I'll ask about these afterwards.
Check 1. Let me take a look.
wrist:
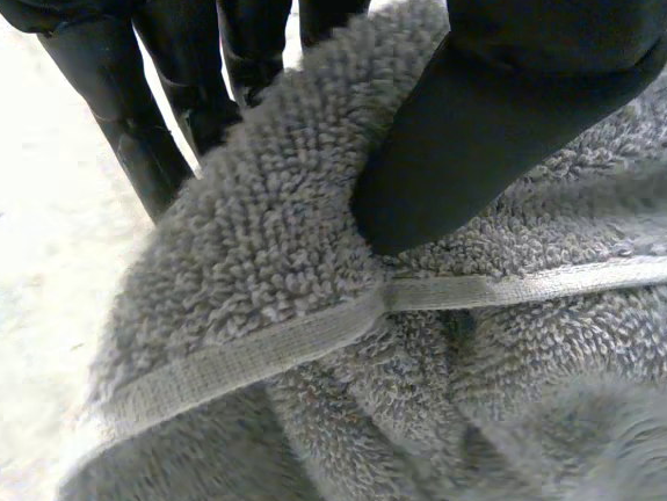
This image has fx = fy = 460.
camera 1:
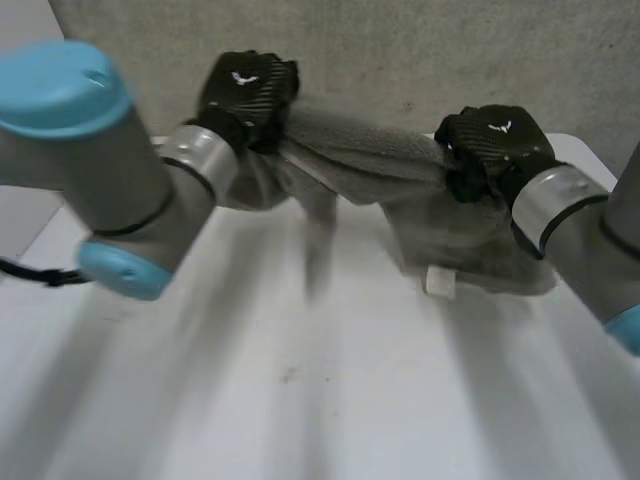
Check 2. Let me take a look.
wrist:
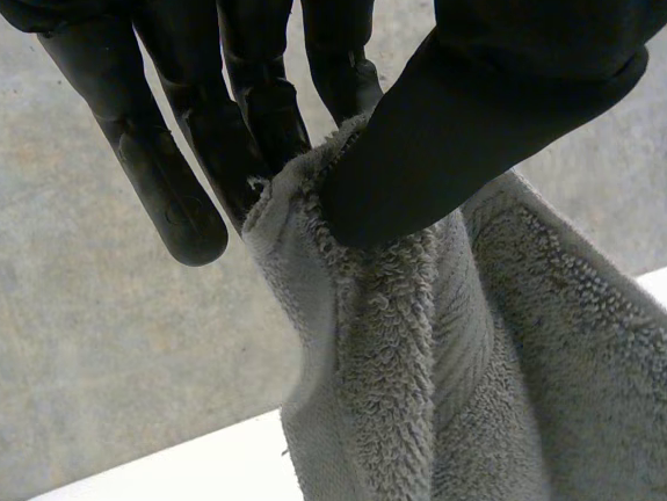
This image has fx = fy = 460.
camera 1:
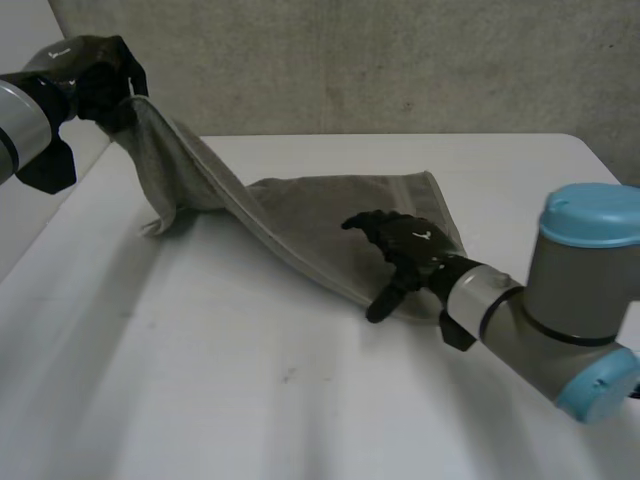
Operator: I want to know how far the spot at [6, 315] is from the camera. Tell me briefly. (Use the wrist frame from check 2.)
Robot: About 20.8 in from the camera.
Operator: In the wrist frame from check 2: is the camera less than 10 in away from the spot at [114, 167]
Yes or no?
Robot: no
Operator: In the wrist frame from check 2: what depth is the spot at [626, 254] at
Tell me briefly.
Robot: 33.5 in.
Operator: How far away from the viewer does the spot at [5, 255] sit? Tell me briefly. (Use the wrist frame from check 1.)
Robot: About 19.2 in.
